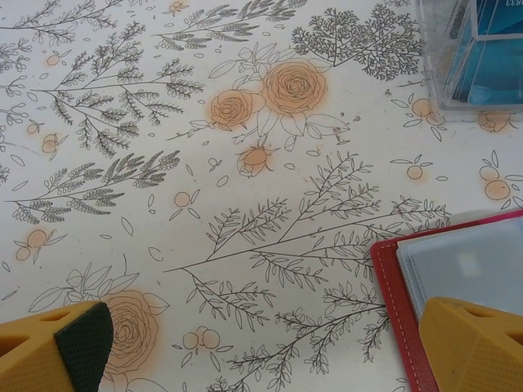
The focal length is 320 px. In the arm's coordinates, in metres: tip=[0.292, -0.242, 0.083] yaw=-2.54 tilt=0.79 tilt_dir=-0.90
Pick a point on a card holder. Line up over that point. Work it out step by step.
Card holder: at (472, 265)
Going straight down, the gripper lands at: (276, 314)
Gap right in the image ≈ 0.095 m
Gap up in the image ≈ 0.021 m
Image right, in the arm's axes = (cos(yaw), sin(yaw)) = (cos(-2.54), sin(-2.54)) = (-0.824, -0.566)
Image up, in the arm's axes = (-sin(yaw), cos(yaw)) = (0.566, -0.824)
Move = gap right × image right + gap up × image up = 0.095 × (-0.824, -0.566) + 0.021 × (0.566, -0.824) = (-0.066, -0.071) m
Goal = tip + move = (0.292, -0.242) + (-0.066, -0.071) = (0.226, -0.313) m
Distance to move = √((-0.066)² + (-0.071)²) = 0.097 m
Lined up before moving (within 0.02 m)? 0.097 ≥ 0.02, so no
